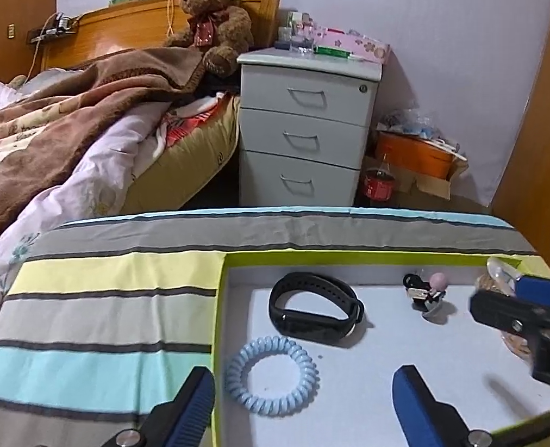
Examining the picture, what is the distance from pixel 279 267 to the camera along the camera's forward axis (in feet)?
0.801

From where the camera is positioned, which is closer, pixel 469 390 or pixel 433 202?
pixel 469 390

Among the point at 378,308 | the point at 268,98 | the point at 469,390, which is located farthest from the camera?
the point at 268,98

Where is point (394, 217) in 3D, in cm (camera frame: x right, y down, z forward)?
(12.9, -1.0, 35.0)

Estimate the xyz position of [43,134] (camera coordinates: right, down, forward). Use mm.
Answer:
(-608, -264, 710)

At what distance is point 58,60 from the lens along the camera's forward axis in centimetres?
146.8

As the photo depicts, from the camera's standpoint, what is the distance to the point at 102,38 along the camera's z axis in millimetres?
1359

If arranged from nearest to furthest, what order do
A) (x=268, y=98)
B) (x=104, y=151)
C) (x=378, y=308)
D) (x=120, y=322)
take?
(x=120, y=322) < (x=378, y=308) < (x=104, y=151) < (x=268, y=98)

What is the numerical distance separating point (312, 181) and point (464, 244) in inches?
29.04

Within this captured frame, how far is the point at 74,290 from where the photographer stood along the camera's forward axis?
240 mm

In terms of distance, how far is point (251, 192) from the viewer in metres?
1.120

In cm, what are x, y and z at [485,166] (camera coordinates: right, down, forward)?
(88.8, -28.6, 122.7)

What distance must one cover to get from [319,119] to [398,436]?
87.4 cm

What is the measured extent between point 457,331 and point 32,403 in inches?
12.51

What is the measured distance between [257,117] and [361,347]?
0.863m

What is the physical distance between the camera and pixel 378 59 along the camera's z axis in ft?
3.341

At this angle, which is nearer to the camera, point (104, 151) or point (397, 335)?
point (397, 335)

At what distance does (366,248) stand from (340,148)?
700mm

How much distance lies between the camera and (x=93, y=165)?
1.726ft

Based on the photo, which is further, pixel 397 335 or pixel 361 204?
pixel 361 204

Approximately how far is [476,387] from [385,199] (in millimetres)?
962

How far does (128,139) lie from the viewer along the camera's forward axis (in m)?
0.636

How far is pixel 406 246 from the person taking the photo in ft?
1.011
